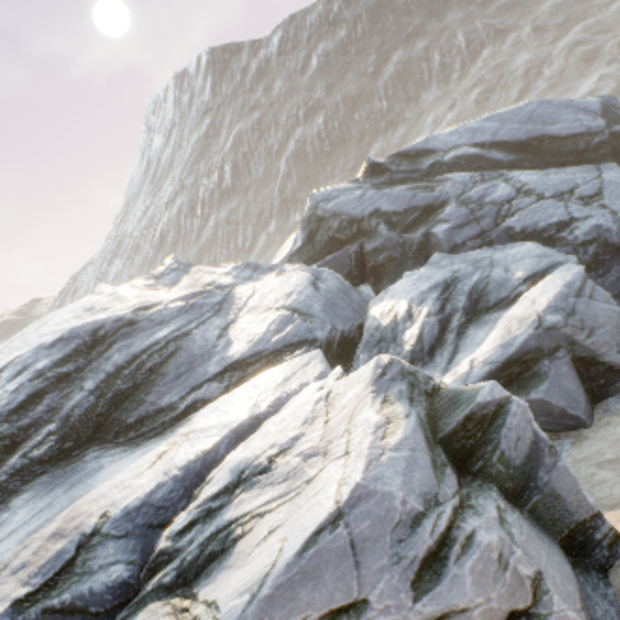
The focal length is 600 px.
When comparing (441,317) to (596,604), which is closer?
(596,604)

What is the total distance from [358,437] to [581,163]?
18.5 metres

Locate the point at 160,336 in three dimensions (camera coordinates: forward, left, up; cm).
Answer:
(1623, 405, -77)

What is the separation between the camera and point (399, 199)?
71.7 feet

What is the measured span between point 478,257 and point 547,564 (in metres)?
11.4

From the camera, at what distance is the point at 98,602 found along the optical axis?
26.3ft

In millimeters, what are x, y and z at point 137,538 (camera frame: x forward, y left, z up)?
(8981, 2642, -3532)

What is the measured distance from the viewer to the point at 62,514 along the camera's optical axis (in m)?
10.2

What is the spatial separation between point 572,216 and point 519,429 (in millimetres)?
12218

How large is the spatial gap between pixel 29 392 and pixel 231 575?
396 inches

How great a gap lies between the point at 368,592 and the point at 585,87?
59731mm

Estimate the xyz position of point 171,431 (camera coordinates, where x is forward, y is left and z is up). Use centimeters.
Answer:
(1276, 298, -266)

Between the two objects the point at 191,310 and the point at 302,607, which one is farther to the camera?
the point at 191,310

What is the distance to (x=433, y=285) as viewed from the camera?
1558 cm

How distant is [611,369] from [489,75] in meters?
71.7

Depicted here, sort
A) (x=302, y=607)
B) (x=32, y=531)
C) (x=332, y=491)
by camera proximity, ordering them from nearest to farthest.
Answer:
(x=302, y=607)
(x=332, y=491)
(x=32, y=531)

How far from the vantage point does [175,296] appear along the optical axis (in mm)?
18355

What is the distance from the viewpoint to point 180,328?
16471 millimetres

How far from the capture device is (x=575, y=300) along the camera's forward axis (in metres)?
12.6

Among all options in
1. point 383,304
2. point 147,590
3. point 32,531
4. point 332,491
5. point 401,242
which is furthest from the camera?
point 401,242

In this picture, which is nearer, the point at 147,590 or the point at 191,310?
the point at 147,590

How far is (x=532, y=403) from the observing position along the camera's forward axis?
1128 cm

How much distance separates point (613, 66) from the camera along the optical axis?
57405 millimetres
